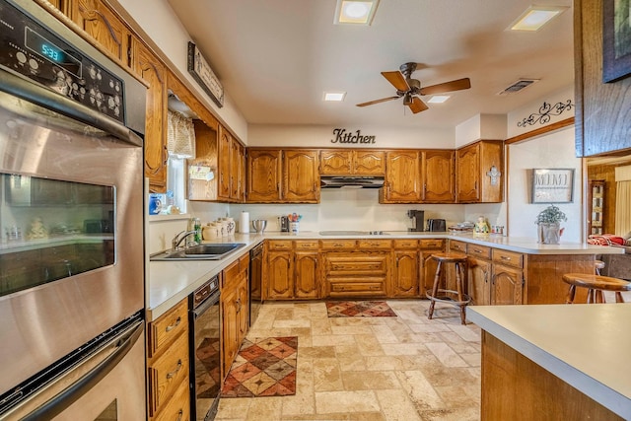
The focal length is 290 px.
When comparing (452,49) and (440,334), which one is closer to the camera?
(452,49)

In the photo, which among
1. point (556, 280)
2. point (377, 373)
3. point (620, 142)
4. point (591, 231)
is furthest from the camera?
point (591, 231)

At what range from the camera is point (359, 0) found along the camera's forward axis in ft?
5.76

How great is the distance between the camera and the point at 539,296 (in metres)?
2.68

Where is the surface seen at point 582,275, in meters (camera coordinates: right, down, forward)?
(2.19, 0.54, 2.40)

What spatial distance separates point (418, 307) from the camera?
3777mm

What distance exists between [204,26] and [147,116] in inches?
34.4

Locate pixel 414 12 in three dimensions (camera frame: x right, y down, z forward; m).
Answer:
(0.64, -1.28, 1.88)

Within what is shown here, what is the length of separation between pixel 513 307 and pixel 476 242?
2.65 metres

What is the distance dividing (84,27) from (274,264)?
3.14 m

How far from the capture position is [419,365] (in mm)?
2363

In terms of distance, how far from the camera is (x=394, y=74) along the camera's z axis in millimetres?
2244

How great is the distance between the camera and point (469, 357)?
2.48 metres

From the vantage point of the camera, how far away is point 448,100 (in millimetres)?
3387

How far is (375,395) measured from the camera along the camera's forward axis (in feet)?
6.52

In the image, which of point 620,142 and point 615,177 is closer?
point 620,142

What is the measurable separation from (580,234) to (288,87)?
342 centimetres

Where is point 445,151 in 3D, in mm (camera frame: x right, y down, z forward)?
(1996, -911, 4492)

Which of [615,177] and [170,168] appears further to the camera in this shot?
[615,177]

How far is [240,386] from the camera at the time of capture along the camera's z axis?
210 centimetres

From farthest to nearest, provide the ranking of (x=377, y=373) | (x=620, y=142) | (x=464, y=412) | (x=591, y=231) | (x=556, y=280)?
(x=591, y=231), (x=556, y=280), (x=377, y=373), (x=464, y=412), (x=620, y=142)

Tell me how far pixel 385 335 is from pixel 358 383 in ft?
2.85

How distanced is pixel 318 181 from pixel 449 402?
10.0ft
